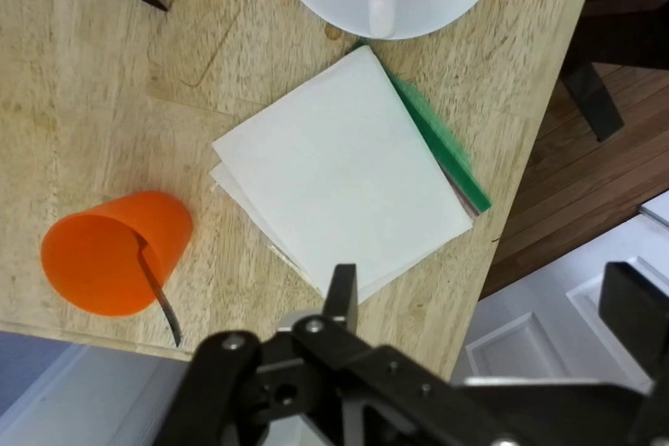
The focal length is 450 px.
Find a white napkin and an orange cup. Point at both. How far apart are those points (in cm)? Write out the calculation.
White napkin: pixel (347, 167), depth: about 36.1 cm
Orange cup: pixel (118, 251), depth: about 30.9 cm
Gap in the image plane: about 16.3 cm
Depth gap = 36.1 - 30.9 = 5.2 cm
Distance = sqrt(gap in the image plane^2 + depth gap^2) = sqrt(16.3^2 + 5.2^2) = 17.1 cm
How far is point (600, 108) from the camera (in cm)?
119.2
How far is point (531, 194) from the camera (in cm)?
141.9
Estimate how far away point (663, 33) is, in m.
0.62
